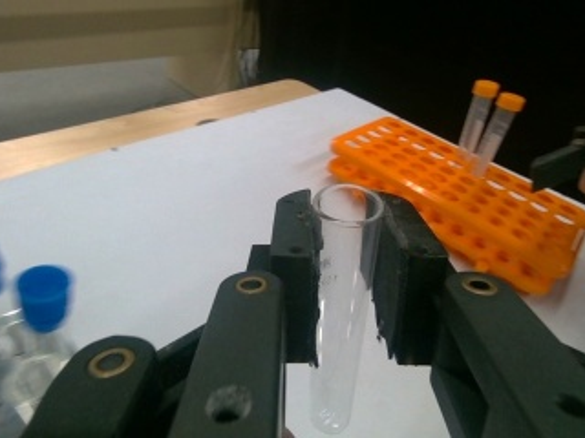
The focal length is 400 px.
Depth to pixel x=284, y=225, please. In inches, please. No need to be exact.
4 inches
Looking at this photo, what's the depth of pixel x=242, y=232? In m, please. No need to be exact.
0.35 metres
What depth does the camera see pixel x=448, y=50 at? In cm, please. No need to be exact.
107 centimetres
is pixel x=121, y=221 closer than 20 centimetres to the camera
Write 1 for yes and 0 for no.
0
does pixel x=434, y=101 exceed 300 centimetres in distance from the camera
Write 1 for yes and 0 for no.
0
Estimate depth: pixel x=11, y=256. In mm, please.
294 millimetres
